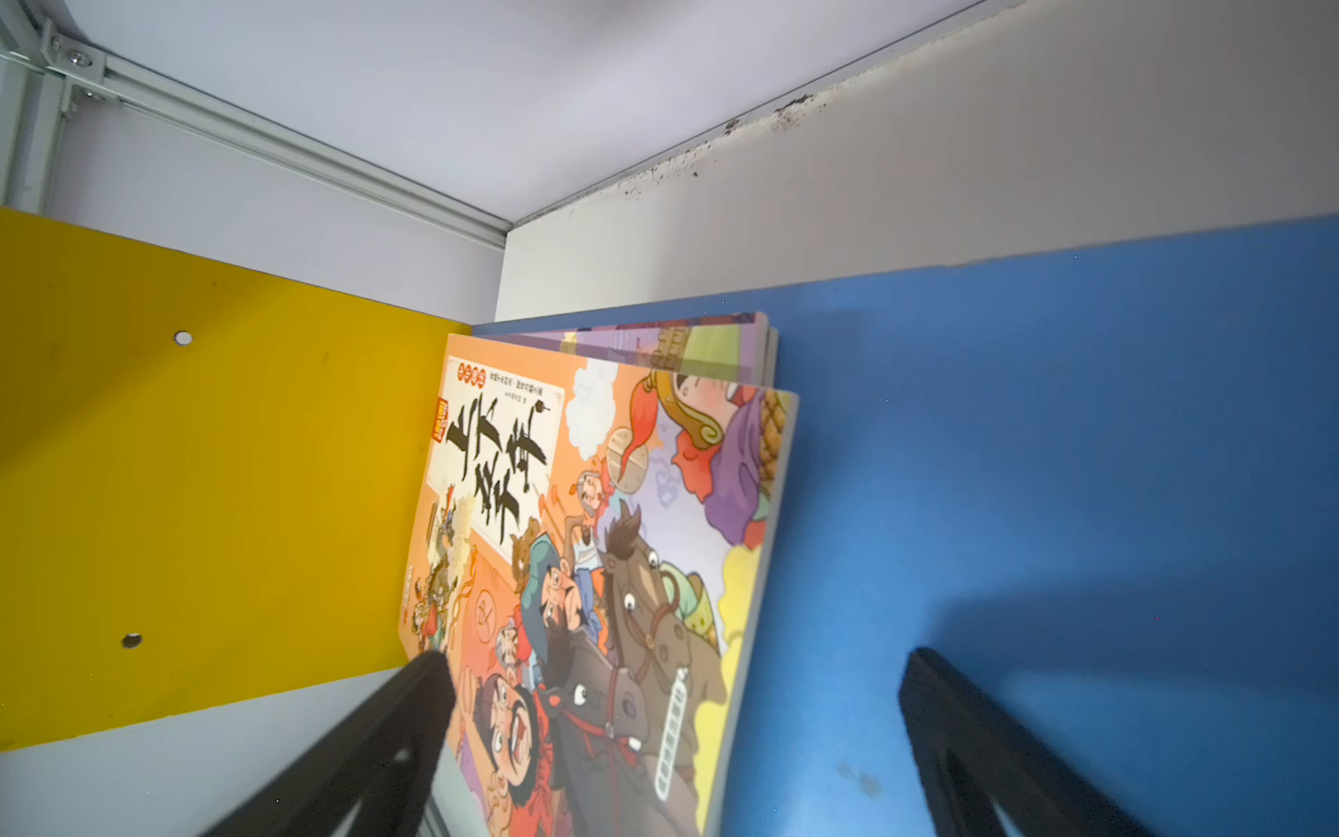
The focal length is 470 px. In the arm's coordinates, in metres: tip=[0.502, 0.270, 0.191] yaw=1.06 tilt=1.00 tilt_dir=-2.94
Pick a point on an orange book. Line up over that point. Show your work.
Orange book: pixel (580, 566)
Going straight down, the gripper lands at: (727, 662)
Error right in the image ≈ -0.061 m
Error up in the image ≈ 0.016 m
Image right, in the arm's axes = (cos(yaw), sin(yaw)) = (cos(1.06), sin(1.06)) = (0.489, 0.872)
Image up, in the arm's axes = (-sin(yaw), cos(yaw)) = (-0.872, 0.489)
Move = error right · image right + error up · image up = -0.061 · (0.489, 0.872) + 0.016 · (-0.872, 0.489) = (-0.044, -0.045) m
New position = tip + move = (0.502, 0.270) + (-0.044, -0.045) = (0.458, 0.225) m
Distance to move = √((-0.044)² + (-0.045)²) = 0.063 m
Lined up before moving (within 0.02 m)? 0.063 ≥ 0.02, so no
